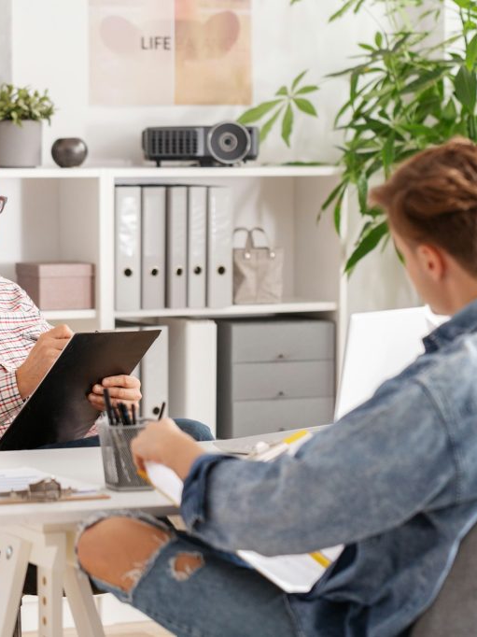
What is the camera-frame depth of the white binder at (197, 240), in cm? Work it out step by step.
Opposite edges: (197, 185), (196, 308)
True span parallel to the image plane ~ 35.6 cm
Apparent span = sqrt((197 - 196)**2 + (308 - 185)**2) = 123 px
Focal length ~ 2080 px
Depth = focal length * true span / apparent span = 2080 * 35.6 / 123 = 602.0 cm
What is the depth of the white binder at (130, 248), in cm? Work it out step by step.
Opposite edges: (127, 185), (127, 311)
True span parallel to the image plane ~ 35.5 cm
Apparent span = 311 - 185 = 126 px
Depth = focal length * true span / apparent span = 2080 * 35.5 / 126 = 586.0 cm
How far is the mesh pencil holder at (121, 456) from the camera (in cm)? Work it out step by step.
Opposite edges: (120, 424), (128, 491)
True span parallel to the image plane ~ 10.3 cm
Apparent span = sqrt((128 - 120)**2 + (491 - 424)**2) = 67 px
Depth = focal length * true span / apparent span = 2080 * 10.3 / 67 = 319.8 cm
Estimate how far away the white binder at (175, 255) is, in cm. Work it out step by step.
Opposite edges: (177, 185), (176, 309)
True span parallel to the image plane ~ 35.4 cm
Apparent span = sqrt((177 - 176)**2 + (309 - 185)**2) = 124 px
Depth = focal length * true span / apparent span = 2080 * 35.4 / 124 = 593.8 cm
